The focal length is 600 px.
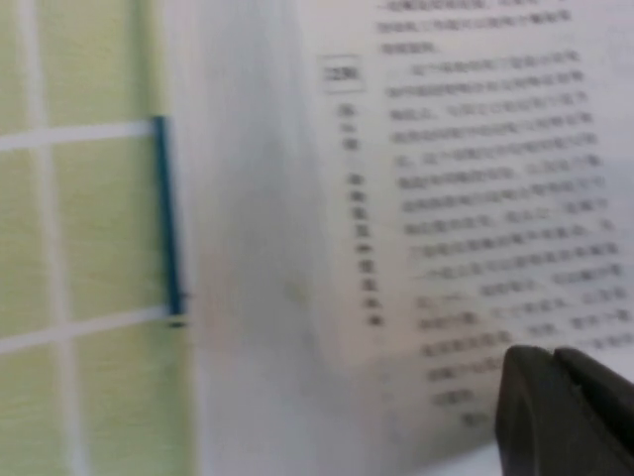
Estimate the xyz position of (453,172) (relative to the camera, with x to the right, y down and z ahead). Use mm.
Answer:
(33, -18, 143)

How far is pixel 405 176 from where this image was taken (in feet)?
0.464

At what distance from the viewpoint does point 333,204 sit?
5.42 inches

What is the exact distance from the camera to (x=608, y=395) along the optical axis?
9.2 cm

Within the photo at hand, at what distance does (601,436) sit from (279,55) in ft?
0.355

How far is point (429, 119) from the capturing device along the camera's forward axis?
0.146 meters

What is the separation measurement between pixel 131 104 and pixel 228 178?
3.1cm

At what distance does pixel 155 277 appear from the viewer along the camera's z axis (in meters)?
0.137

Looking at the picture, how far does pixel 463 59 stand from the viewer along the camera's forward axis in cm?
15.1

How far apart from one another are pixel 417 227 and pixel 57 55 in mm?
96

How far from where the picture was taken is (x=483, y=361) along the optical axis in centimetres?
13.4

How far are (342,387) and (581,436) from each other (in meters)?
0.057

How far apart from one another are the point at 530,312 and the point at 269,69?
84mm

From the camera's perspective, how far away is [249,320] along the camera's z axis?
0.134m

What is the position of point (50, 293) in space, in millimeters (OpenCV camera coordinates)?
(-58, 10, 132)

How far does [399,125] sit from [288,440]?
0.253 ft

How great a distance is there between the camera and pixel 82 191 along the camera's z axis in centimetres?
13.9

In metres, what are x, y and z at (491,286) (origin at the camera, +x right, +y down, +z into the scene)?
(0.041, 0.009, 0.138)
